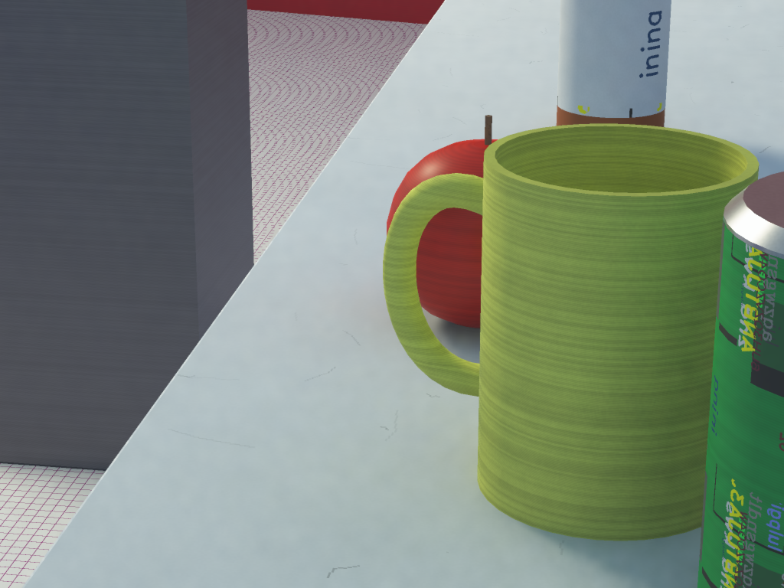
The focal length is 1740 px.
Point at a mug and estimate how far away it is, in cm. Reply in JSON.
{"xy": [585, 320], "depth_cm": 45.0}
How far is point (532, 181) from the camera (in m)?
0.45
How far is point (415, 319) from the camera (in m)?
0.52
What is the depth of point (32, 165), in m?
1.85
